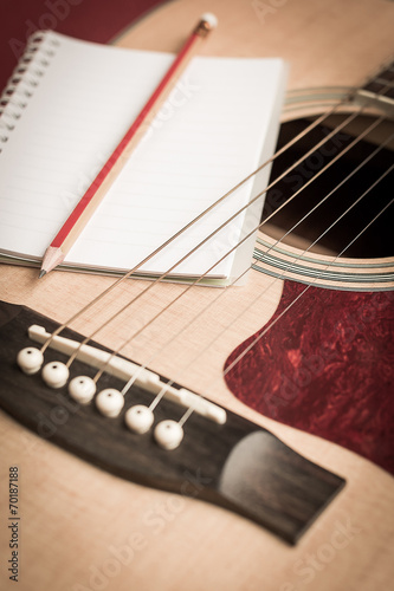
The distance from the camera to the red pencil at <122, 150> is 41 centimetres.
